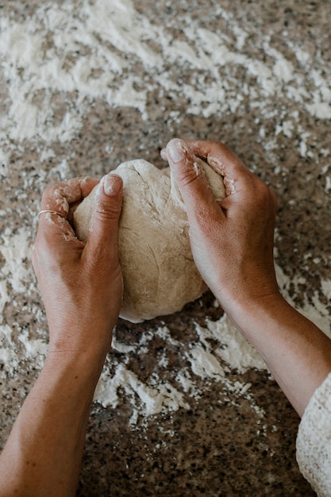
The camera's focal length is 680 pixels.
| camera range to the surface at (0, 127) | 67 cm |
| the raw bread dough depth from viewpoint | 56 cm |
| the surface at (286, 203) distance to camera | 66 cm |
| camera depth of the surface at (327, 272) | 64 cm |
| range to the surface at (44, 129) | 67 cm |
